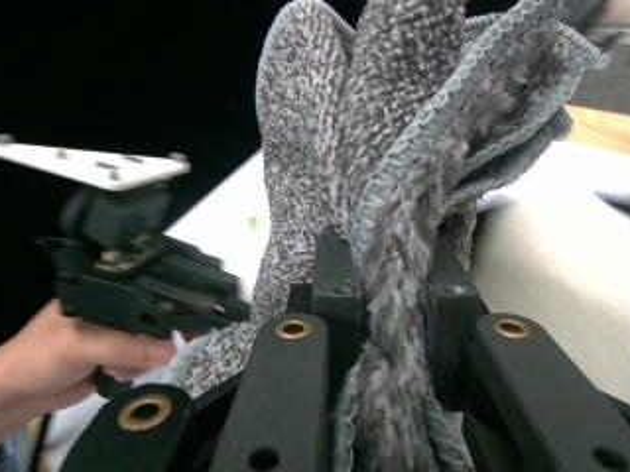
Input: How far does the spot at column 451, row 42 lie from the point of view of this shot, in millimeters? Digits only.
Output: 88
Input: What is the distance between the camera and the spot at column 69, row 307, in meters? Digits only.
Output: 0.237
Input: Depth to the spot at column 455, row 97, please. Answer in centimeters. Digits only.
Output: 8.2
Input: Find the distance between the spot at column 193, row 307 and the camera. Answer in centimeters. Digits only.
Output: 23.9
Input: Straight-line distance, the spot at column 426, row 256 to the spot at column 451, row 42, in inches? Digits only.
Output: 1.8
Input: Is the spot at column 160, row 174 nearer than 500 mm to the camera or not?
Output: Yes
